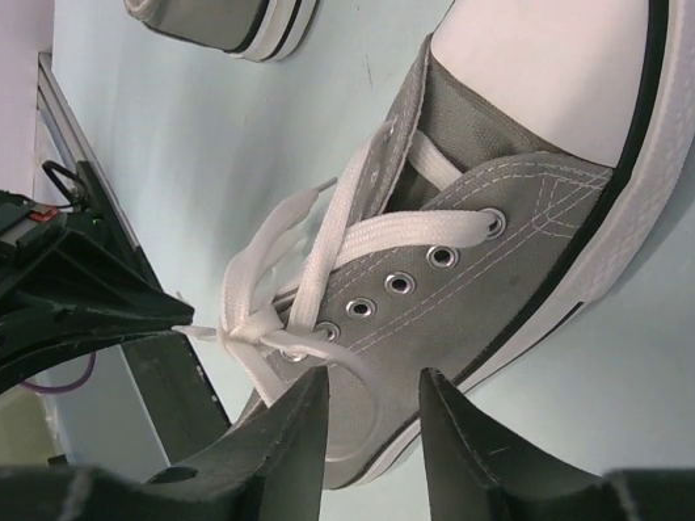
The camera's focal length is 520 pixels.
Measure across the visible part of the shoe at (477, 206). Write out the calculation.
Real size ≈ 8.3 cm
Opposite edges: (384, 124), (588, 303)
Apparent size = sqrt((588 - 384)^2 + (303 - 124)^2) = 271 px
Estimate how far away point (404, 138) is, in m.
0.15
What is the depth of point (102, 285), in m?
0.28
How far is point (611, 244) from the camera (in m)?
0.14
